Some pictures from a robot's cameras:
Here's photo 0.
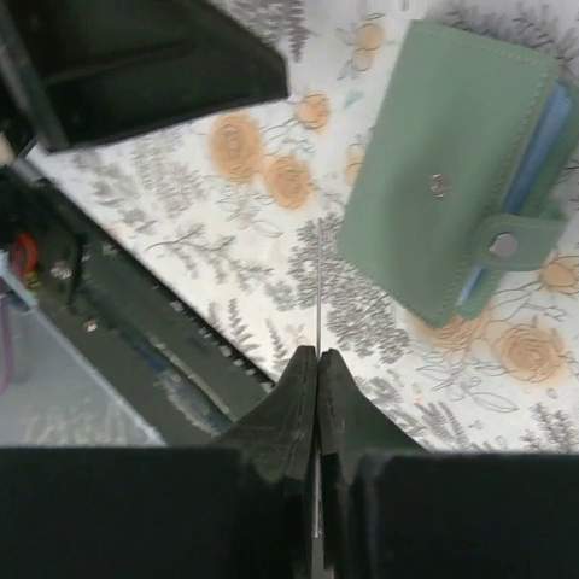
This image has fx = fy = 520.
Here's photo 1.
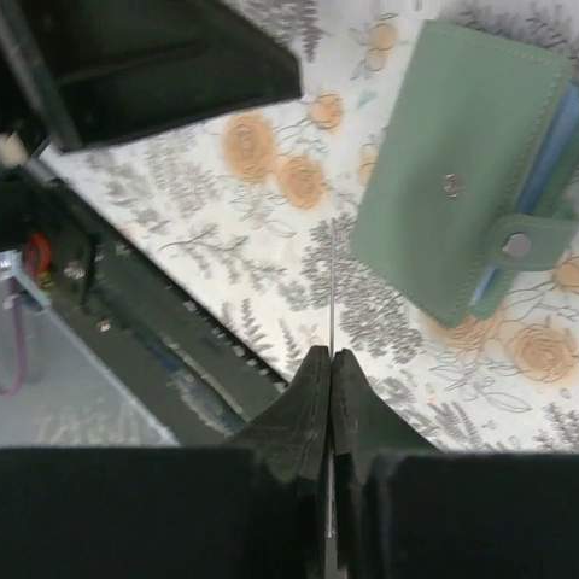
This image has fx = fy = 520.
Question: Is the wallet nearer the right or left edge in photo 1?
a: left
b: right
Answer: b

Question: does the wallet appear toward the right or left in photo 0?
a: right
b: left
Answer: a

